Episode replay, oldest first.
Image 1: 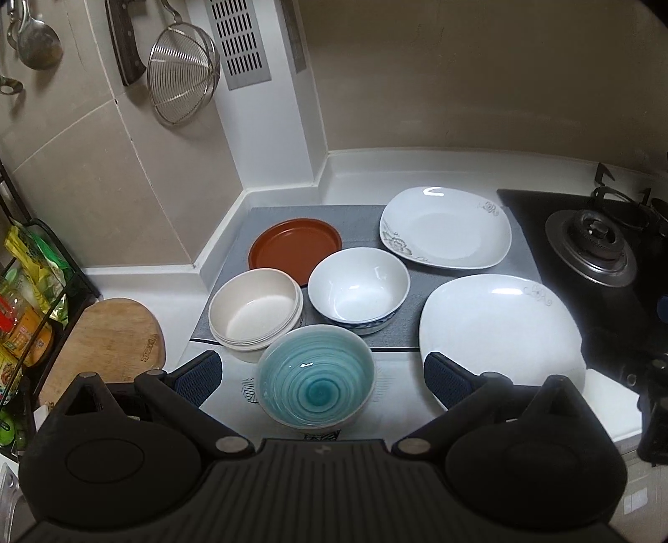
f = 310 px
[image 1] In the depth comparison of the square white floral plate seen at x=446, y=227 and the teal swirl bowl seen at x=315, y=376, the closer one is the teal swirl bowl.
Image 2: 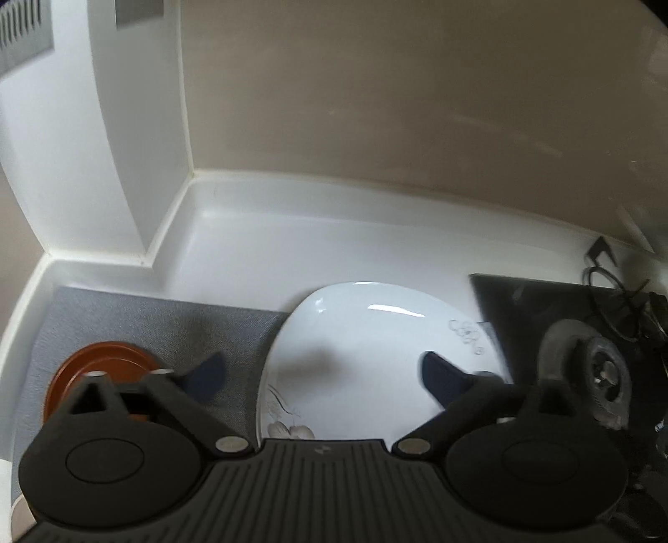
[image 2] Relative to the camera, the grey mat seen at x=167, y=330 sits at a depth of 25.3 cm.
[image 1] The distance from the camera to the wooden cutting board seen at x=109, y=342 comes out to 40.7 cm.
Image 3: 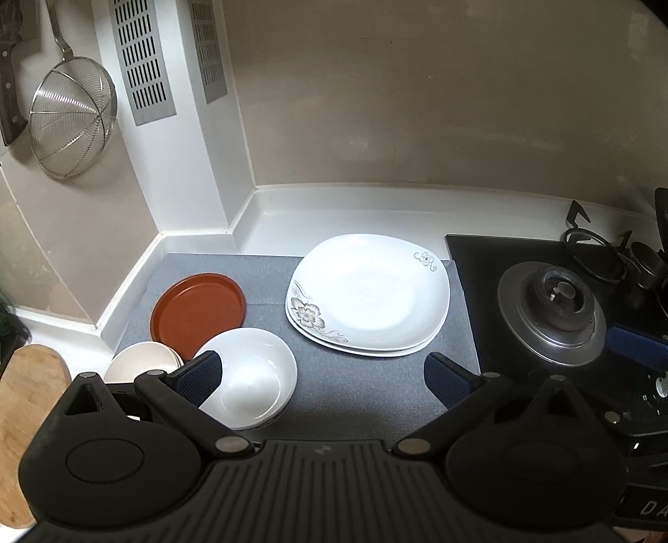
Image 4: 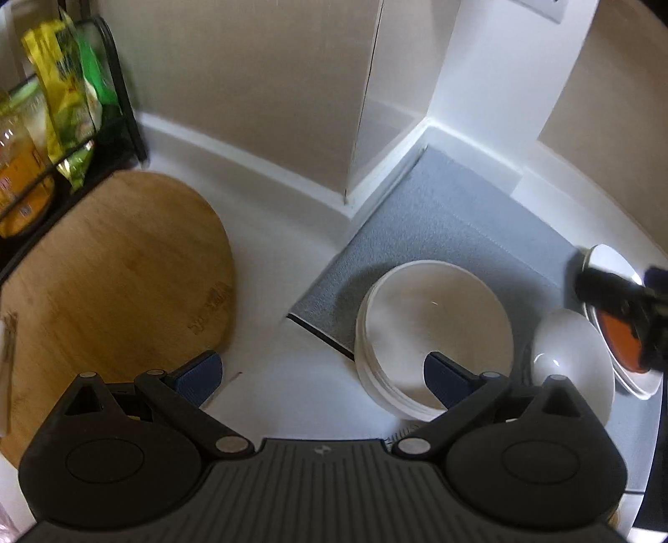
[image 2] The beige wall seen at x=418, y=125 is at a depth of 30.1 cm.
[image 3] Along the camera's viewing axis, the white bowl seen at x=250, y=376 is 33.4 cm out.
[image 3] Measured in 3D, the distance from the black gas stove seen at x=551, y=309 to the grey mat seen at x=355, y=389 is 28.0 cm.
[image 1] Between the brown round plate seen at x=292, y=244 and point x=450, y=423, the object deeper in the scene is the brown round plate seen at x=292, y=244.
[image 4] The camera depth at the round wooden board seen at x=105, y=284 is 23.9 cm.
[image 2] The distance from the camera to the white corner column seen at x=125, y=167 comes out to 20.6 cm.
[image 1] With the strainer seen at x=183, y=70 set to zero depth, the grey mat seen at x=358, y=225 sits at 21.0 cm.
